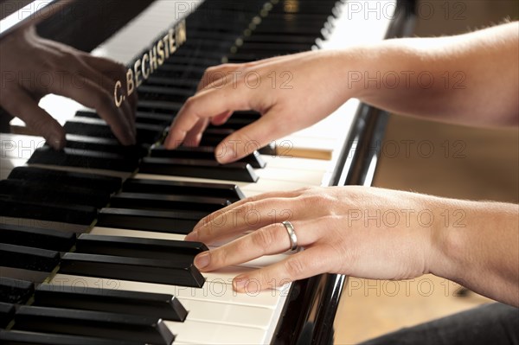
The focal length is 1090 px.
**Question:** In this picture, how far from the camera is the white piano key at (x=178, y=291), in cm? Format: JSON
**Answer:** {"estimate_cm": 65.6}

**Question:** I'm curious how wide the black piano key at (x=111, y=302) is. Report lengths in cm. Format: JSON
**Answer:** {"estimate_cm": 1.2}

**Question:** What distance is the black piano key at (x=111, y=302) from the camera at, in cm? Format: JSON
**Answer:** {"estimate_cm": 63.6}

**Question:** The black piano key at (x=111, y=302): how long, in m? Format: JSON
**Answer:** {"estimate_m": 0.089}

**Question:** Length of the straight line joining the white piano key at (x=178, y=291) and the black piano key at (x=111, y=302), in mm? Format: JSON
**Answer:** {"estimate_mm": 43}

